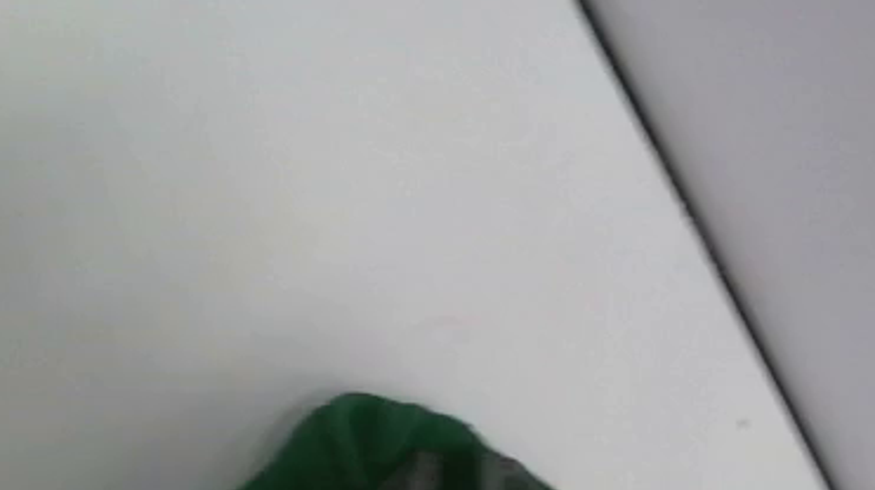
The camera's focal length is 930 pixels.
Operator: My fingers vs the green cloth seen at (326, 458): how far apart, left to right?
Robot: Looks like 1.8 centimetres left.
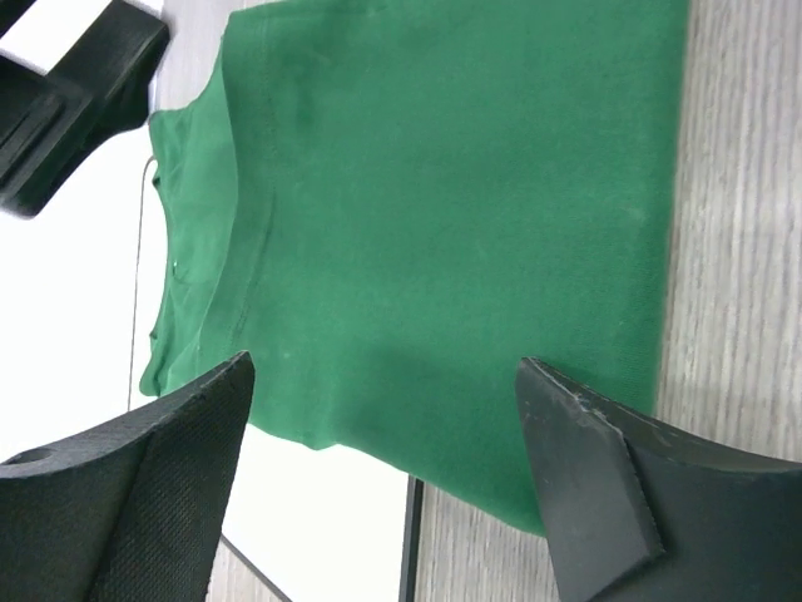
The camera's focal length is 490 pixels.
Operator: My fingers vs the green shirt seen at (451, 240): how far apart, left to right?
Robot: Looks like 2.2 centimetres right.
